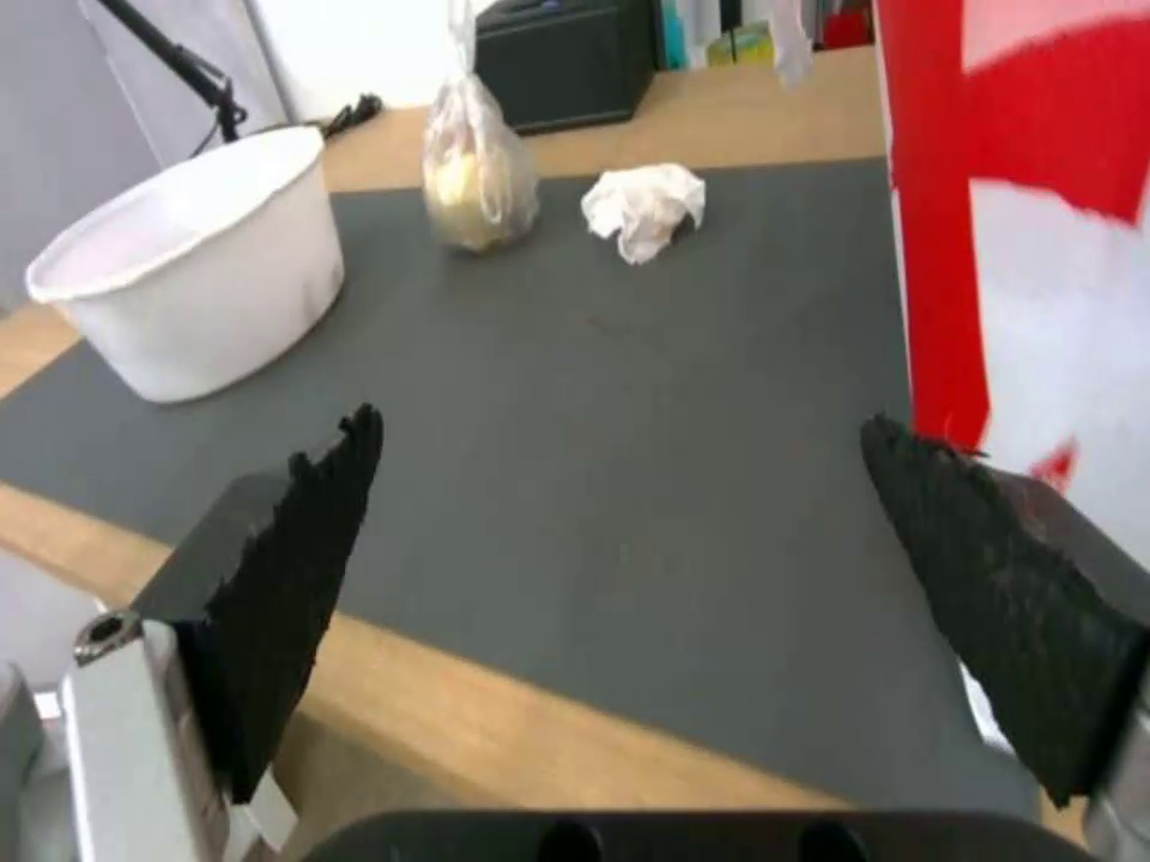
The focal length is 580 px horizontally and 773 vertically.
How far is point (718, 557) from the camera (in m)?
0.26
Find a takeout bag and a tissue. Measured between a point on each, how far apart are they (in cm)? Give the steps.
Takeout bag: pixel (1029, 238), depth ≈ 13.7 cm
Tissue: pixel (647, 210), depth ≈ 42.3 cm
Gap in the image plane ≈ 10.4 cm
Depth gap = 42.3 - 13.7 = 28.6 cm
Distance = √(gap in the image plane² + depth gap²) = √(10.4² + 28.6²) = 30.4 cm
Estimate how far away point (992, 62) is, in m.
0.13
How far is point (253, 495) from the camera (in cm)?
9.0
